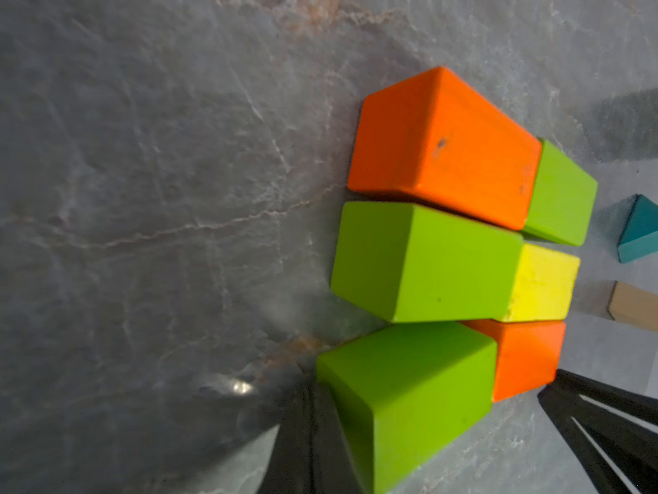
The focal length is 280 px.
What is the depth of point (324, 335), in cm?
9.9
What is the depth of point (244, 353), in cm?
8.5
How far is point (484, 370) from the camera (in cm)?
9.9
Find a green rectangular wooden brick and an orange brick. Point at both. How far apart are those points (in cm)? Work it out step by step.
Green rectangular wooden brick: at (564, 189), depth ≈ 10.9 cm
Orange brick: at (443, 151), depth ≈ 7.2 cm
Gap in the image plane ≈ 6.7 cm
Depth gap = 10.9 − 7.2 = 3.7 cm
Distance = √(gap in the image plane² + depth gap²) = √(6.7² + 3.7²) = 7.7 cm
